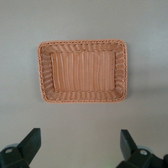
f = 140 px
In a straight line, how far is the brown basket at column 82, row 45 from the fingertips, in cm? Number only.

43.1

